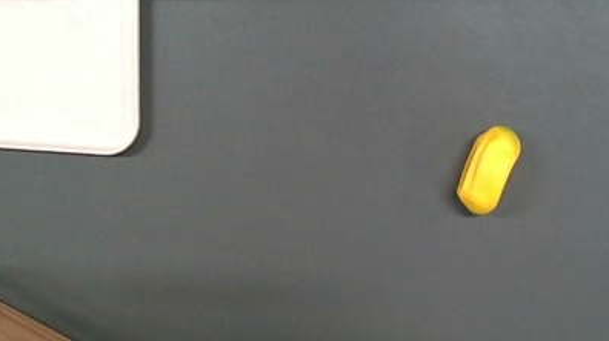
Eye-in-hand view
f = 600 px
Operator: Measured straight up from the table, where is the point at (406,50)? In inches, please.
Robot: Measured up from the table, the point at (406,50) is at 0.0 inches.
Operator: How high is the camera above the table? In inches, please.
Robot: The camera is 22.8 inches above the table.
